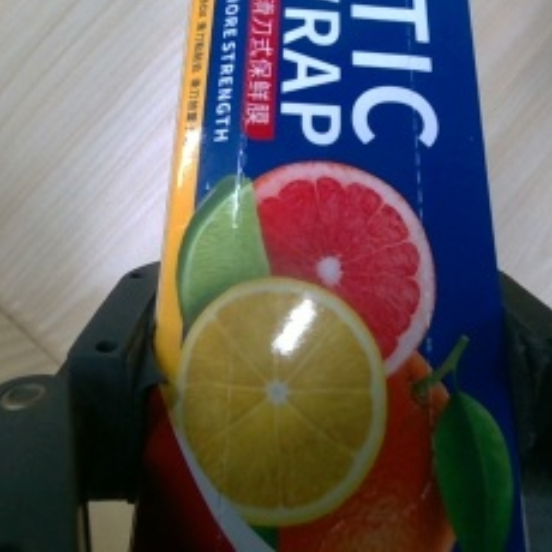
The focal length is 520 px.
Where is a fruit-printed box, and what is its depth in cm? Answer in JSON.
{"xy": [332, 440], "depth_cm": 7.5}
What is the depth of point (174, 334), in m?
0.080
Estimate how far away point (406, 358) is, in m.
0.079
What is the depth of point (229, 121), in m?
0.090
